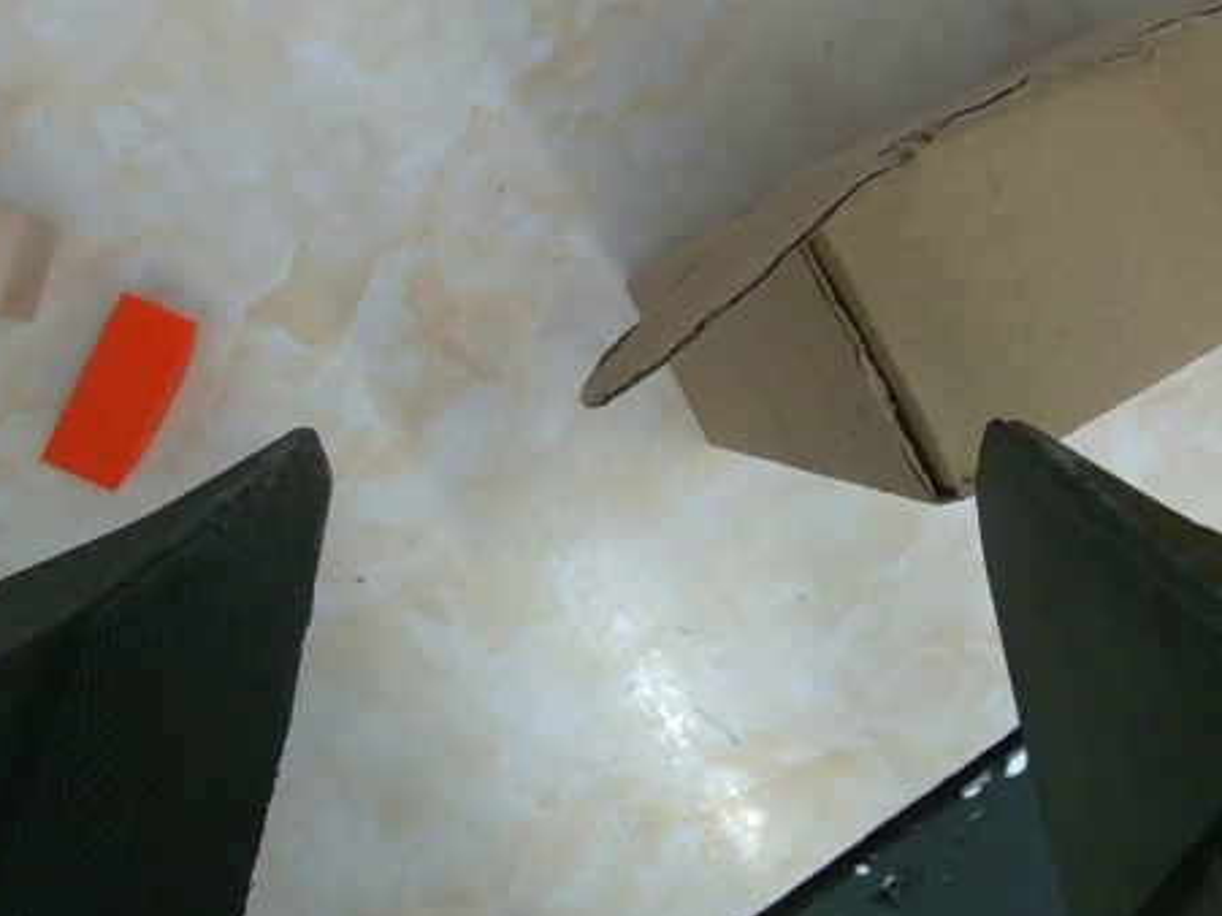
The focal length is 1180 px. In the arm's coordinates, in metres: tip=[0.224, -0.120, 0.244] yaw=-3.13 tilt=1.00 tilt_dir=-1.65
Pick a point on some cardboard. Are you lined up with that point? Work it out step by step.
Cardboard: at (1025, 253)
Where the gripper would land if lowered vertically: (559, 448)
Error right in the picture ≈ 0.071 m
Error up in the picture ≈ 0.034 m
Picture right, in the arm's axes = (cos(yaw), sin(yaw)) = (cos(-3.13), sin(-3.13)) = (-1.000, -0.012)
Picture up, in the arm's axes = (-sin(yaw), cos(yaw)) = (0.012, -1.000)
Move = error right × picture right + error up × picture up = 0.071 × (-1.000, -0.012) + 0.034 × (0.012, -1.000) = (-0.071, -0.035) m
Target = tip + move = (0.224, -0.120) + (-0.071, -0.035) = (0.153, -0.155) m
Distance to move = √((-0.071)² + (-0.035)²) = 0.079 m
Lined up (within 0.02 m)? 0.079 ≥ 0.02, so no
